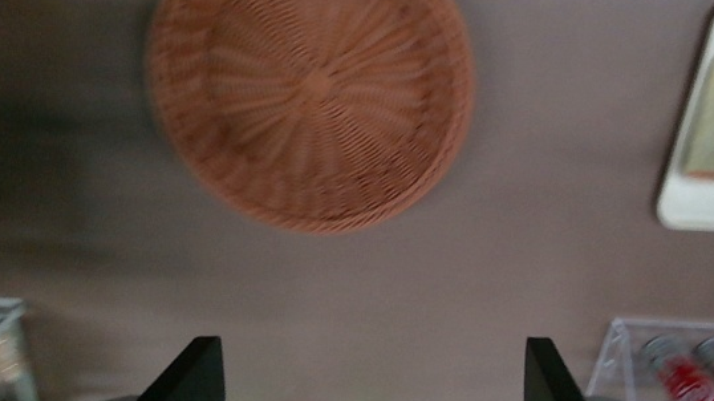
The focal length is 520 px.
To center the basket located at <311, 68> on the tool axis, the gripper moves 9.0 centimetres to the left and 10.4 centimetres up.
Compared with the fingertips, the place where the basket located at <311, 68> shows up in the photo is higher.
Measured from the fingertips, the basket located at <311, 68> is 39.2 centimetres away.
